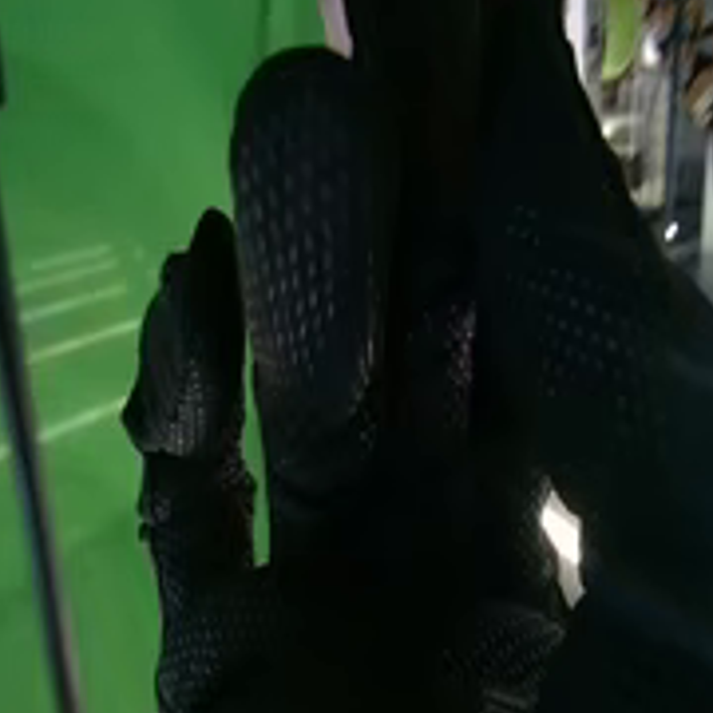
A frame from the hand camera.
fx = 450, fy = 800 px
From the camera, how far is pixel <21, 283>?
Approximately 0.962 m
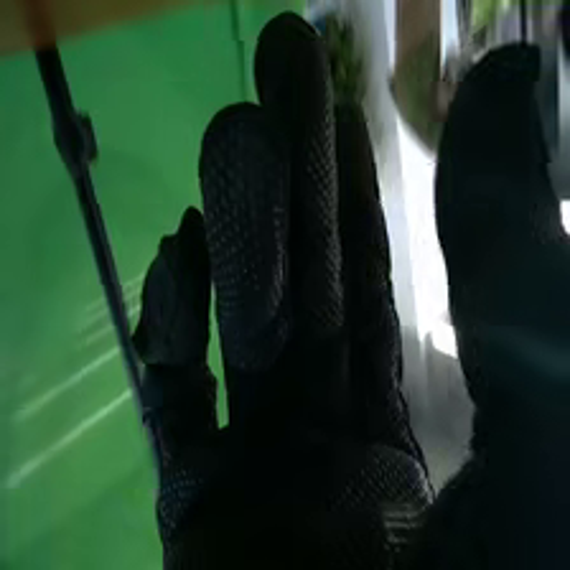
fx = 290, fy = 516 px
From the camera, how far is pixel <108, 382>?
Approximately 1.059 m
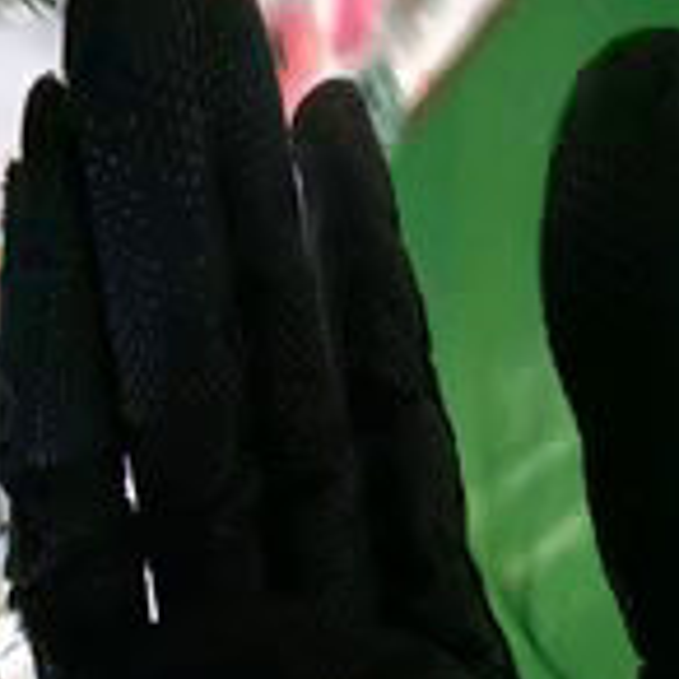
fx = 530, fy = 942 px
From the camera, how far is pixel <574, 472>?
Approximately 1.237 m
